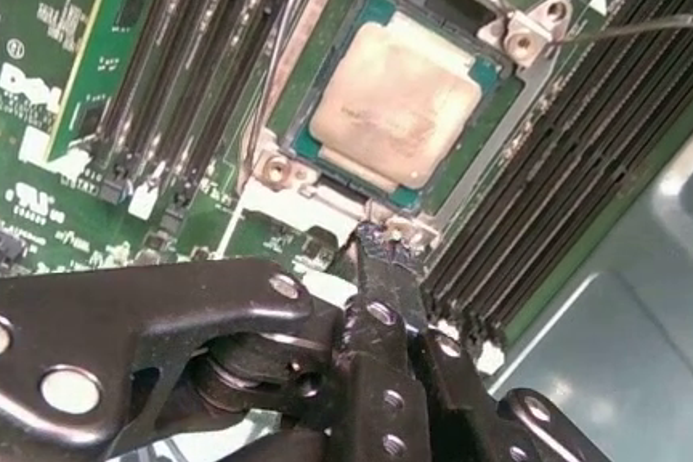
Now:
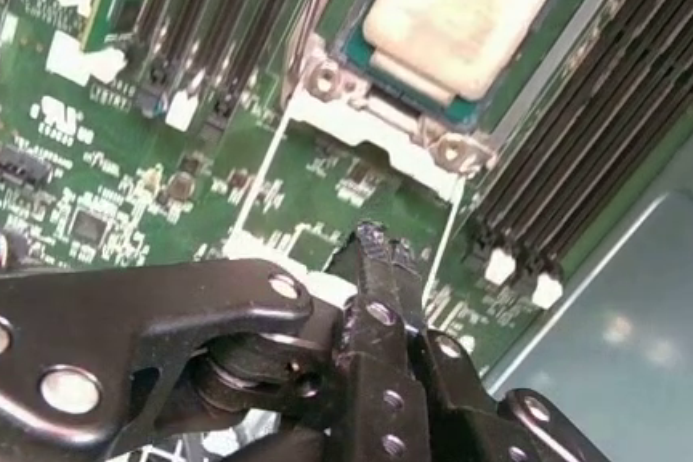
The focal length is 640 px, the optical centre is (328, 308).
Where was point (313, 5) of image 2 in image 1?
[263, 104]
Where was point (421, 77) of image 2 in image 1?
[365, 169]
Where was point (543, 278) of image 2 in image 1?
[486, 346]
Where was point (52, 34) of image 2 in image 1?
[23, 128]
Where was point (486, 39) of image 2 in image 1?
[424, 136]
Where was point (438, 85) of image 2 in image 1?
[382, 176]
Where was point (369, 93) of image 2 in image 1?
[319, 182]
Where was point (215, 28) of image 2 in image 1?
[174, 124]
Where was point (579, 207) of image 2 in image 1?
[521, 280]
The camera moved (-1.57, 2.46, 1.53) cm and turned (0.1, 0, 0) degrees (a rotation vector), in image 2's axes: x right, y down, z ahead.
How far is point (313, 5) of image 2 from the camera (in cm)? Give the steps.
In image 1: (263, 104)
Lens distortion: small
With the camera's turn undone = (263, 104) rotated by (-0.1, 0, 0) degrees = (263, 105)
Disparity in y = 105 - 5 = 100 px
Pixels from centre = 105 - 308 = -203 px
Depth = (focal length * move down - pixels from centre * move ahead) / disparity = (640 * 2.46 - (-203) * 1.53) / 100 = (1574.4 - (-310.59)) / 100 = 1884.99 / 100 = 18.8 cm
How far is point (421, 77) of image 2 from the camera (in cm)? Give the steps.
In image 1: (365, 169)
Lens distortion: small
With the camera's turn undone = (365, 169) rotated by (-0.1, 0, 0) degrees = (365, 170)
Disparity in y = 170 - 77 = 93 px
Pixels from centre = 170 - 308 = -138 px
Depth = (focal length * move down - pixels from centre * move ahead) / disparity = (640 * 2.46 - (-138) * 1.53) / 93 = (1574.4 - (-211.14)) / 93 = 1785.54 / 93 = 19.2 cm
